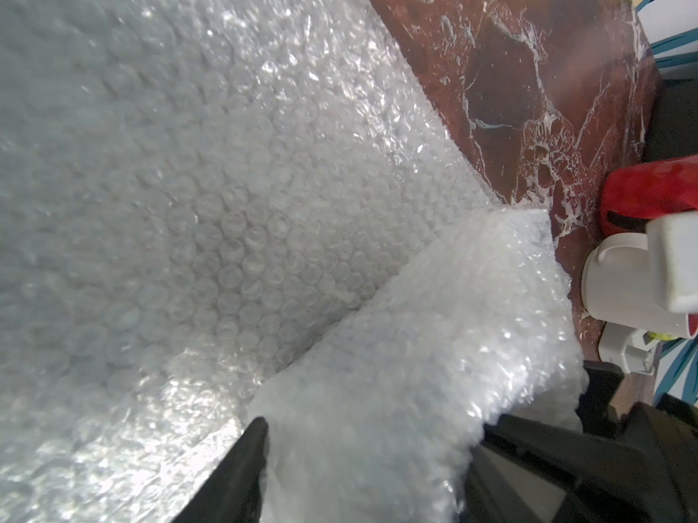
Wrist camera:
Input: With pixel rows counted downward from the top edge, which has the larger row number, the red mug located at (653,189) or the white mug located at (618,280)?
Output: the white mug
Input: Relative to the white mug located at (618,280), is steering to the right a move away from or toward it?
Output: toward
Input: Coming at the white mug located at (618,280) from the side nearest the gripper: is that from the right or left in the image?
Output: left
